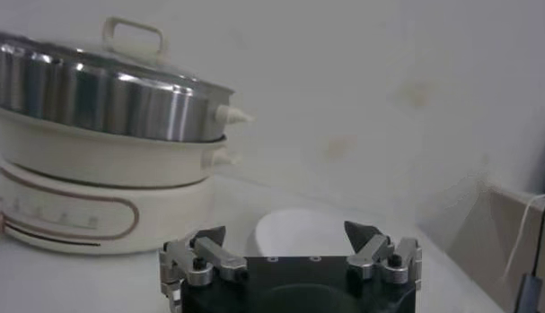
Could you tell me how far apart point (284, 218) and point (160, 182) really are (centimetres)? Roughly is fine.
26 centimetres.
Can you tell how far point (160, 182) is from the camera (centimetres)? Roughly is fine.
35 centimetres.
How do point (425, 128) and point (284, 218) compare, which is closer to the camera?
Point (284, 218).
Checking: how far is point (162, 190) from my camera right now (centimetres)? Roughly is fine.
36 centimetres.
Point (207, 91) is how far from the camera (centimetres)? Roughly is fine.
37 centimetres.
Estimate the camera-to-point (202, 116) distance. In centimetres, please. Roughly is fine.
37 centimetres.
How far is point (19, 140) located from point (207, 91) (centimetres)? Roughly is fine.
20 centimetres.
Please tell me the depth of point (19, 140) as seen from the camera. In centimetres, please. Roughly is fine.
31 centimetres.
